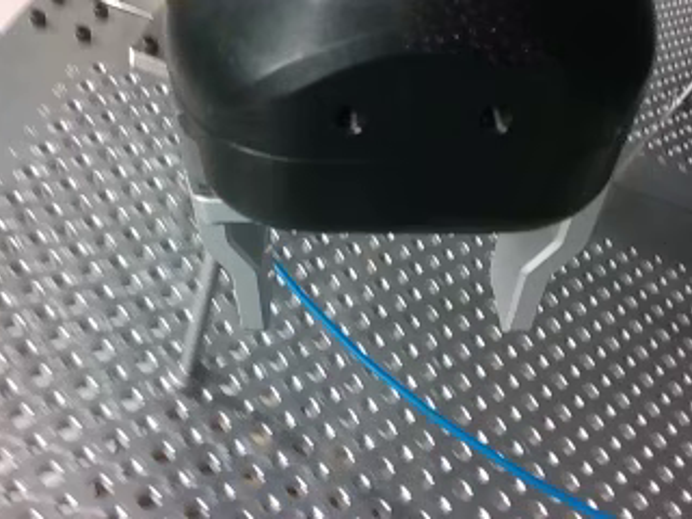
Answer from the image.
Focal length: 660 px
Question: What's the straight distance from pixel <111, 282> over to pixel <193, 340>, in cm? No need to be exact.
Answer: 7 cm

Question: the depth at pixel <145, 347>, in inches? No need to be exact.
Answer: That's 12 in.

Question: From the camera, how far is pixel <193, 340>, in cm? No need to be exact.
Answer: About 28 cm.

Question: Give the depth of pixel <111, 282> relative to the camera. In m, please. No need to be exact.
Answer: That's 0.33 m.

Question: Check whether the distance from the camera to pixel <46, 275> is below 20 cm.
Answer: No

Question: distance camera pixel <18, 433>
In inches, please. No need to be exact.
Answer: The depth is 11 in.

